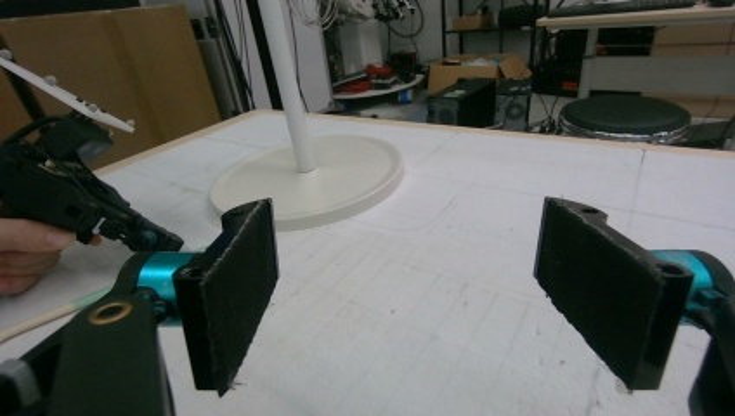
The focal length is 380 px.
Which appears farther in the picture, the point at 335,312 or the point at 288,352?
the point at 335,312

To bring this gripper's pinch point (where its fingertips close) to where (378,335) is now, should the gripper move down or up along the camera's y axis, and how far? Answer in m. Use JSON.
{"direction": "down", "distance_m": 0.068}

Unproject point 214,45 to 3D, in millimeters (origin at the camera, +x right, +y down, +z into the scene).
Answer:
(-872, -913, 2121)

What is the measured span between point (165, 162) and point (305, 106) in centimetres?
213.2

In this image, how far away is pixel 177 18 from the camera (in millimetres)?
1878

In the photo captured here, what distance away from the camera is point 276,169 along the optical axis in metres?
0.427

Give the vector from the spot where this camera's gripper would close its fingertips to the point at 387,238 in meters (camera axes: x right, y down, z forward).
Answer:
(0.007, 0.018, 0.188)

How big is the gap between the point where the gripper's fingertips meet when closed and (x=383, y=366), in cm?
11.6

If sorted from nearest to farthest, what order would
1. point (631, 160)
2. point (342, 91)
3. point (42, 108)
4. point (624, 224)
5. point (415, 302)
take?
point (415, 302) < point (624, 224) < point (631, 160) < point (42, 108) < point (342, 91)

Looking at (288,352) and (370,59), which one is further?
(370,59)

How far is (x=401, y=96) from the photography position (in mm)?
3047

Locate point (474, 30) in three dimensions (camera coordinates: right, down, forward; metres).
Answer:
(0.842, -1.405, 2.979)

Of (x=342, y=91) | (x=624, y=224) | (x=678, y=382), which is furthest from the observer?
(x=342, y=91)

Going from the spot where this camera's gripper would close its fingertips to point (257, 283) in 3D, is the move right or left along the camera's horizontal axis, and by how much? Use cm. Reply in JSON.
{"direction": "left", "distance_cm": 3.5}

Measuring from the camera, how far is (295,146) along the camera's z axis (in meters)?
0.394

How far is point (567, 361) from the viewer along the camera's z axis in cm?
18.8

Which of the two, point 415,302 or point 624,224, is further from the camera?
point 624,224

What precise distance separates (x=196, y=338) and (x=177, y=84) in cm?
219.3

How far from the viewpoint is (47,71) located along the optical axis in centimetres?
153.4

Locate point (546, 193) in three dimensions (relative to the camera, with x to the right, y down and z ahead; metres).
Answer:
(0.156, -0.012, 0.328)

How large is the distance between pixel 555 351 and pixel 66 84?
2047 millimetres

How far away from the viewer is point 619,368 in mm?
74

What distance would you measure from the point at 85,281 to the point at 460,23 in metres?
3.280

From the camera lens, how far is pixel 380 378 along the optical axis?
7.60 inches

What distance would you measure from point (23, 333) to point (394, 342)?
0.839ft

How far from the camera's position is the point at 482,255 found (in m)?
0.267

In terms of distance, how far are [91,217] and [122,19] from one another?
190.0cm
